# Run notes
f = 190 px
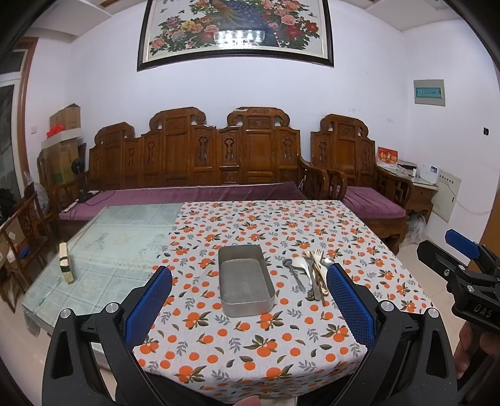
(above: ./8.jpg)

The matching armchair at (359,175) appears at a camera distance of 1.58 metres.
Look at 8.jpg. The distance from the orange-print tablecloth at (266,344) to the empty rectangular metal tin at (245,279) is 0.20 metres.
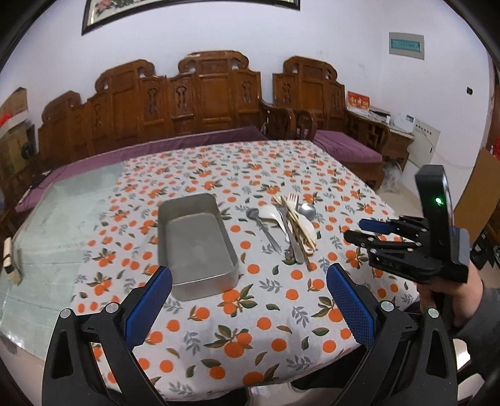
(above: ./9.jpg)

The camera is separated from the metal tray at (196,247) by 0.36 metres.
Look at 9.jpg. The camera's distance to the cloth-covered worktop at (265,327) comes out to 0.24 metres.
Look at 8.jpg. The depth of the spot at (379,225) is 1.12 metres.
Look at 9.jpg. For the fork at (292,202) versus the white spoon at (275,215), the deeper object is the fork.
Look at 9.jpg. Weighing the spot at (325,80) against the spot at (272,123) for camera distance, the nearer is the spot at (272,123).
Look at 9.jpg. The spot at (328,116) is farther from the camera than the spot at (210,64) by 0.35 metres.
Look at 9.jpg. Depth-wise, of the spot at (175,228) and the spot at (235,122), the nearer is the spot at (175,228).
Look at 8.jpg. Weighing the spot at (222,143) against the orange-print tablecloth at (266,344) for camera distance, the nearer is the orange-print tablecloth at (266,344).
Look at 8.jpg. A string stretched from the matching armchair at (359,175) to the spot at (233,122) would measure 1.25 metres.
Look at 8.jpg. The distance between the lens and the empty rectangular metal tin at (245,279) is 0.50 metres.
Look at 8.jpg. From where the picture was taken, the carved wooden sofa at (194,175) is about 1.54 metres away.
